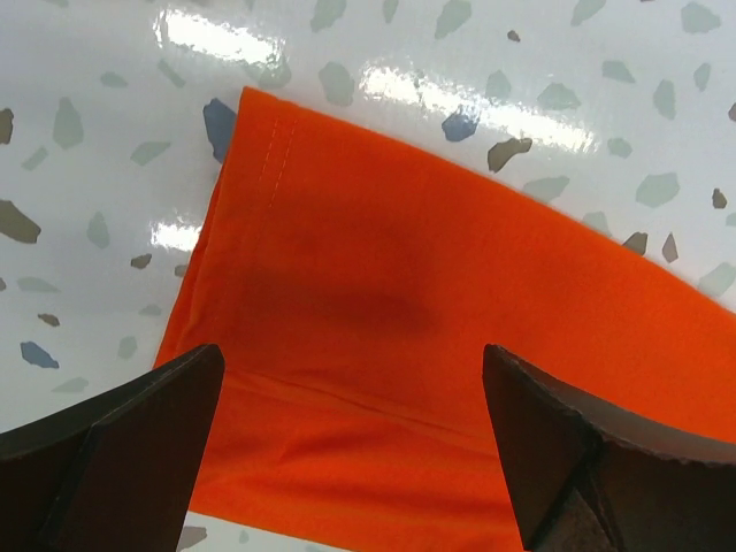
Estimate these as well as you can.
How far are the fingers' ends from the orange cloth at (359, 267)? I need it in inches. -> That's about 1.7 in.
